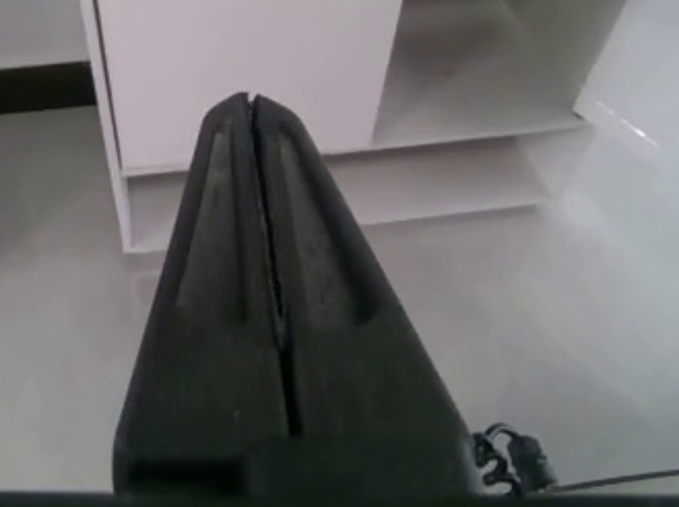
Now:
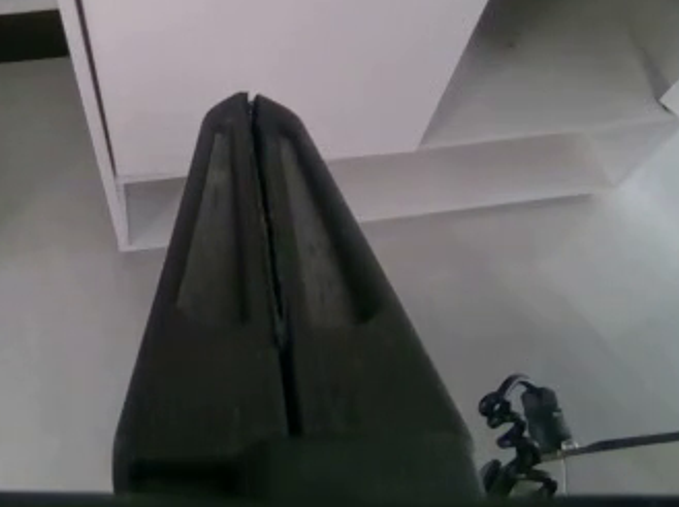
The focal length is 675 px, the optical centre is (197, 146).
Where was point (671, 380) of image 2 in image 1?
[615, 356]
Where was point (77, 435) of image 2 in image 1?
[84, 403]
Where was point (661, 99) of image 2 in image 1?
[574, 108]
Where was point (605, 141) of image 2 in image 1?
[542, 158]
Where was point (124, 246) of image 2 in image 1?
[128, 247]
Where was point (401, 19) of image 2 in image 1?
[339, 22]
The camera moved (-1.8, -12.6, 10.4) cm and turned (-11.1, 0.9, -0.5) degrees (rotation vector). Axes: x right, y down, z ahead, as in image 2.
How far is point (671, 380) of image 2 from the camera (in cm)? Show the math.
Same point in image 1: (615, 356)
Lens distortion: small
Without the rotation = (615, 356) rotated by (11.1, -0.9, 0.5) degrees = (583, 221)
Shift in y = 221 - 380 = -159 px
Pixels from centre = 221 - 146 = 75 px
Depth = (focal length * move down - pixels from centre * move ahead) / shift = (675 * (-12.6) - 75 * 10.4) / (-159) = (-8505 - 780) / (-159) = -9285 / (-159) = 58.4 cm
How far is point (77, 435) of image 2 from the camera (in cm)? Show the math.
Same point in image 1: (84, 403)
Lens distortion: small
Without the rotation = (84, 403) rotated by (11.1, -0.9, 0.5) degrees = (78, 261)
Shift in y = 261 - 435 = -174 px
Pixels from centre = 261 - 146 = 115 px
Depth = (focal length * move down - pixels from centre * move ahead) / shift = (675 * (-12.6) - 115 * 10.4) / (-174) = (-8505 - 1196) / (-174) = -9701 / (-174) = 55.8 cm
